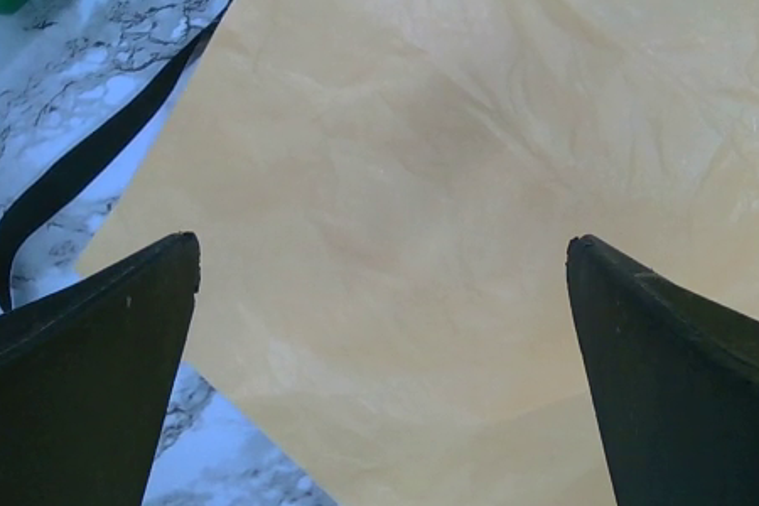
- the black strap at pixel (x=75, y=171) depth along approach from fingertips: 12.4 cm
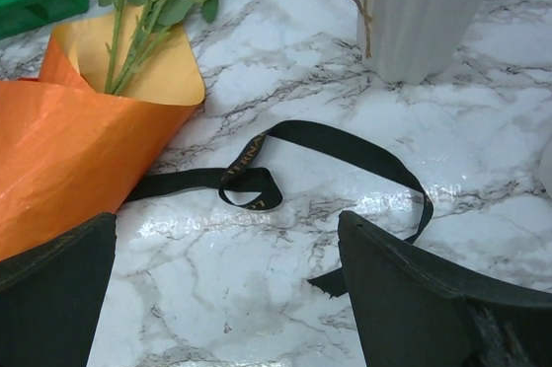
- the orange paper at pixel (x=26, y=158) depth along approach from fingertips: 12.1 cm
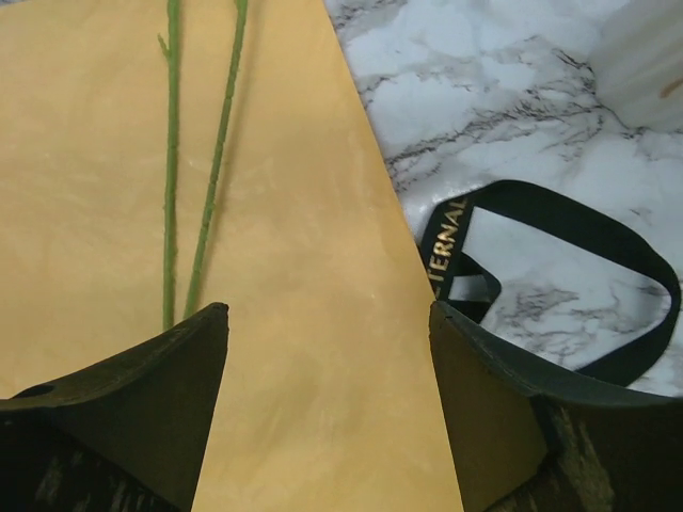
- the black strap at pixel (x=531, y=205) depth along approach from fingertips: 10.8 cm
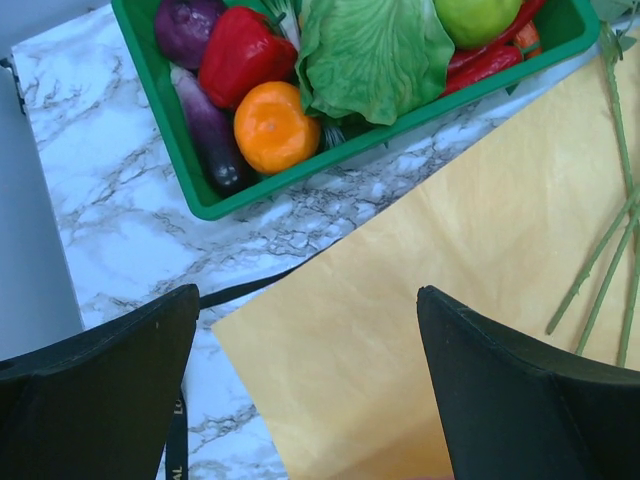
- the red pepper at pixel (x=245, y=57) depth along approach from fingertips: 26.5 cm
